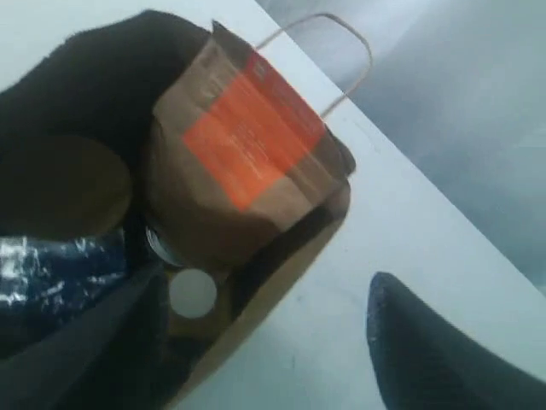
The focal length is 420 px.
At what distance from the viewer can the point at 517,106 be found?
57.0 cm

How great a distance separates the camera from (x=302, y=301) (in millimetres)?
496

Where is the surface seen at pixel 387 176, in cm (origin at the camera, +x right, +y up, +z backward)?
(17.2, 1.4, -62.9)

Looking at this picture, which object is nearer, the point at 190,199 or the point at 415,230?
the point at 190,199

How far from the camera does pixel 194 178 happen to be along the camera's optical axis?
27.5 cm

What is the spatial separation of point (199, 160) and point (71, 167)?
0.103 m

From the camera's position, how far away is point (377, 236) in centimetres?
57.4

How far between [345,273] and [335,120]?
0.791ft

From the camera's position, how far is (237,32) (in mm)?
664

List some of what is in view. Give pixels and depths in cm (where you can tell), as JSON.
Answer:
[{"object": "small white round cap", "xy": [194, 293], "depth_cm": 30.2}, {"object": "bag", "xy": [281, 257]}]

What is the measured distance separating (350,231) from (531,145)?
0.281m

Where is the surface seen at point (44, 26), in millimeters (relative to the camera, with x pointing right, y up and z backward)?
(-292, 205, -544)

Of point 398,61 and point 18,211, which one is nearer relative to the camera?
point 18,211

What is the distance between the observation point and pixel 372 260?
553 millimetres

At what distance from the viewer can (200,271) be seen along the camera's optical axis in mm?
313

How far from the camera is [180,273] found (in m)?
0.307

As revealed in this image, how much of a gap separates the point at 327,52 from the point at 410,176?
25.2cm

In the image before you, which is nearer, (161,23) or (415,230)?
(161,23)
